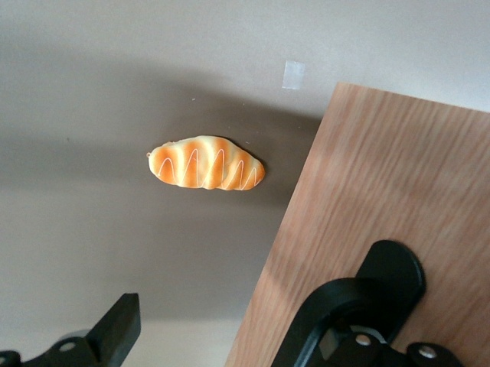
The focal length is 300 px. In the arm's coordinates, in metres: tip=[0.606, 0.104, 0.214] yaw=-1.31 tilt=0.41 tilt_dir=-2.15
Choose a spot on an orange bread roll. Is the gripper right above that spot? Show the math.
Orange bread roll: at (207, 163)
Spot straight below the gripper: (188, 165)
Gap right in the picture ≈ 0.021 m
Gap up in the picture ≈ 0.001 m
Picture right, in the arm's axes = (cos(yaw), sin(yaw)) = (cos(-1.31), sin(-1.31)) = (0.258, -0.966)
Picture up, in the arm's axes = (-sin(yaw), cos(yaw)) = (0.966, 0.258)
Move = gap right · picture right + gap up · picture up = 0.021 · (0.258, -0.966) + 0.001 · (0.966, 0.258) = (0.006, -0.020) m
Goal = tip + move = (0.606, 0.104) + (0.006, -0.020) = (0.612, 0.084) m
Length of the move = √(0.006² + (-0.020)²) = 0.021 m
Lined up (within 0.02 m)? 0.021 ≥ 0.02, so no
